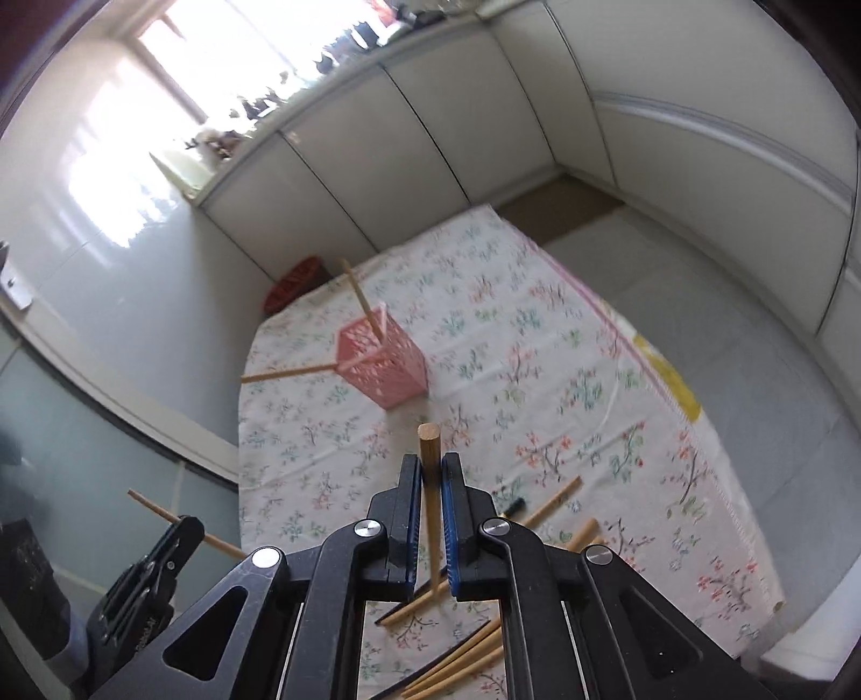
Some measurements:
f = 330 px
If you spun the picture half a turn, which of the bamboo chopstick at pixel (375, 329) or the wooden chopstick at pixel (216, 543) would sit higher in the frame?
The wooden chopstick.

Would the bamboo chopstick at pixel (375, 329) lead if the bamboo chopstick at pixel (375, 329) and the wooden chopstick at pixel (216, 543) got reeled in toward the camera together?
No.

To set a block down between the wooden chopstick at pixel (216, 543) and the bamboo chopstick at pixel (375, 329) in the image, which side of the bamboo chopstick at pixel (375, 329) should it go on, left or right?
Left.

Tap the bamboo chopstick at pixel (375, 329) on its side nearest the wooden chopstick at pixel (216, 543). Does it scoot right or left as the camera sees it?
Right.

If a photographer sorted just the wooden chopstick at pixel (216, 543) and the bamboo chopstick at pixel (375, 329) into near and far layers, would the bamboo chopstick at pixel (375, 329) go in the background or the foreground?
The background.

